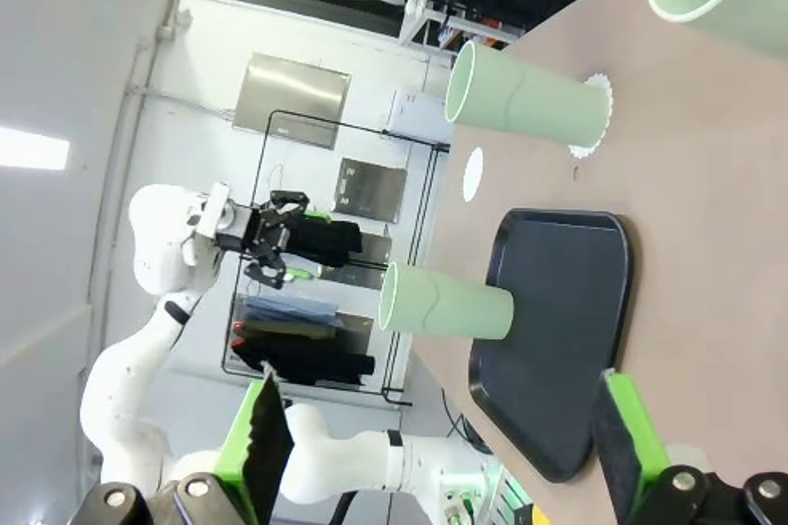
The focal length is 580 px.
Question: What's the grasp width for the cup at pixel (419, 300), in centimeters? Number only.
Answer: 7.0

Question: Guess the length of the cup at pixel (419, 300). Report lengths in centimeters. Number only.
Answer: 16.8

Question: What's the length of the vector from the cup at pixel (419, 300) to the tray at pixel (561, 263), in centimeters? Number only.
Answer: 17.3

